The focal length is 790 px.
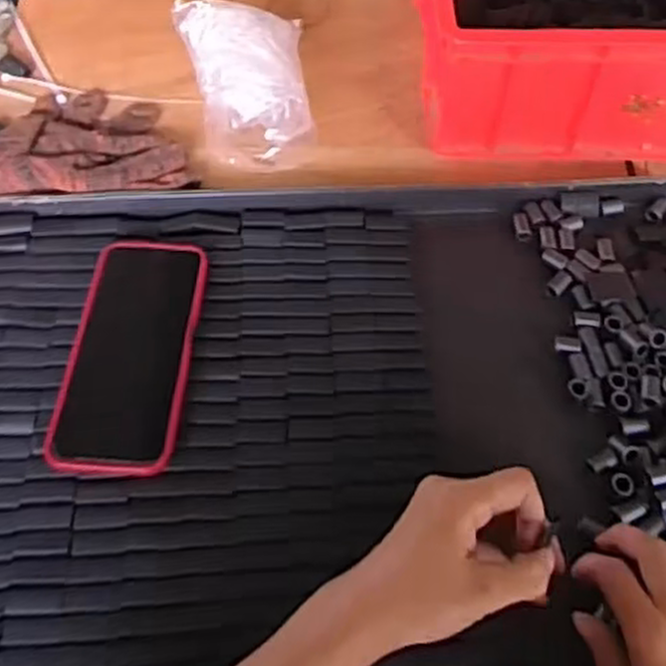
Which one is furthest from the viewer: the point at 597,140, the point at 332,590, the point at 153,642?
the point at 597,140

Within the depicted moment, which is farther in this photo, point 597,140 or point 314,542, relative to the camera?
point 597,140

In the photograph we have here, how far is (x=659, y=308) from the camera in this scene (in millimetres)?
588

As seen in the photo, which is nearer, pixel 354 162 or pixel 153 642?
pixel 153 642

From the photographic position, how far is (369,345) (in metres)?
0.58

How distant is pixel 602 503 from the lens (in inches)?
21.08

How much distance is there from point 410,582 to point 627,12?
1.765 ft

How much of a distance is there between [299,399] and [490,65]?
0.29 metres

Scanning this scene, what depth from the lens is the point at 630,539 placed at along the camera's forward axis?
49.7 cm

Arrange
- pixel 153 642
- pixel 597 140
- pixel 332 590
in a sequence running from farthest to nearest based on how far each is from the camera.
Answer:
pixel 597 140 > pixel 153 642 > pixel 332 590

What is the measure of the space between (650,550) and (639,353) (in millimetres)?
147

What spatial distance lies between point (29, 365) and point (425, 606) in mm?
309

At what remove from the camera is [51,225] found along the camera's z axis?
62.3 centimetres

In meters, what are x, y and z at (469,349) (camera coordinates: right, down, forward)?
(0.099, 0.007, 0.581)

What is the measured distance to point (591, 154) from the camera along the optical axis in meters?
0.68

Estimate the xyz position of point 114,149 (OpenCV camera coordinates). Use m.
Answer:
(-0.183, -0.158, 0.655)

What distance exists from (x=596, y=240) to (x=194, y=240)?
32.2cm

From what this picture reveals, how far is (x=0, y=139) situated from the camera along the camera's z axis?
64.4cm

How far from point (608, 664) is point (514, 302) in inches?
9.31

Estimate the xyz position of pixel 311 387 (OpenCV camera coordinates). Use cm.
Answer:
(-1.4, 3.1, 56.6)

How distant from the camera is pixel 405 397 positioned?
56.8 centimetres

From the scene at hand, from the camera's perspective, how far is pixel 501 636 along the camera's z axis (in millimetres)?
507
